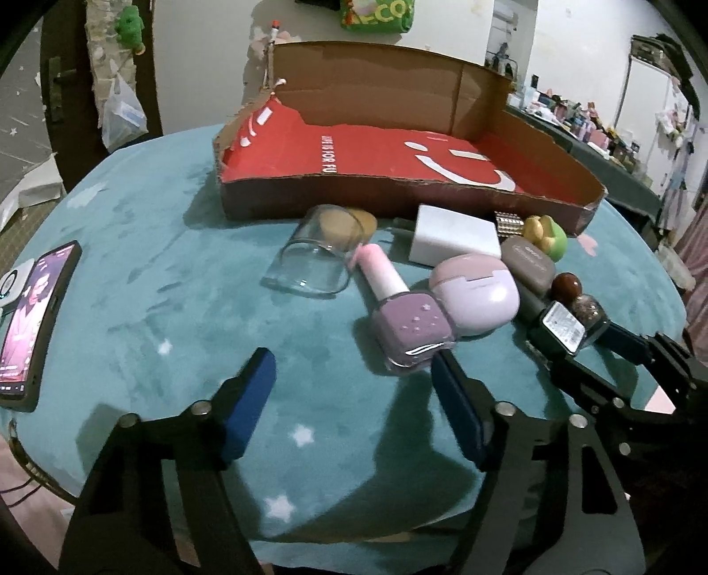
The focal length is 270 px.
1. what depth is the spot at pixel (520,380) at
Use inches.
Its depth is about 4.8 inches.
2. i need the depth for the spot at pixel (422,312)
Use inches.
It's roughly 5.0 inches from the lens.
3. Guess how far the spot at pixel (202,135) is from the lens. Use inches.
Estimated at 14.0 inches.
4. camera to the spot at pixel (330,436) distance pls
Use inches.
It's roughly 4.0 inches from the lens.
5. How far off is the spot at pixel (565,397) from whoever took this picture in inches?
I'd say 4.4 inches.
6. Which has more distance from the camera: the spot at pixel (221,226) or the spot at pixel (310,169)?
The more distant is the spot at pixel (310,169).
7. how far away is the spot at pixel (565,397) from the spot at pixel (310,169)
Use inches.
Best guess: 10.9 inches.
